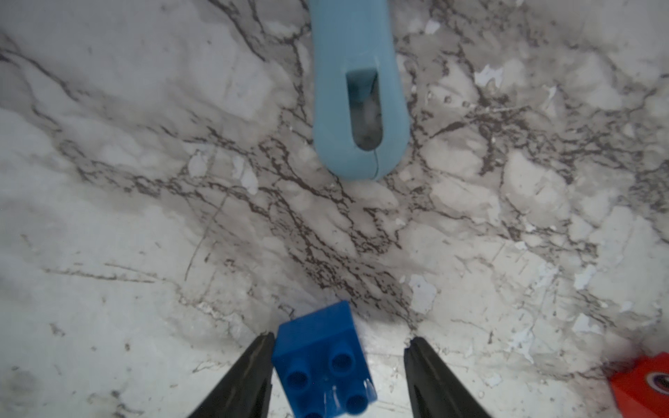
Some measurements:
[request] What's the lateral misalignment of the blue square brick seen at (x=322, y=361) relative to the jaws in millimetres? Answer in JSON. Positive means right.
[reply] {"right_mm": -5}
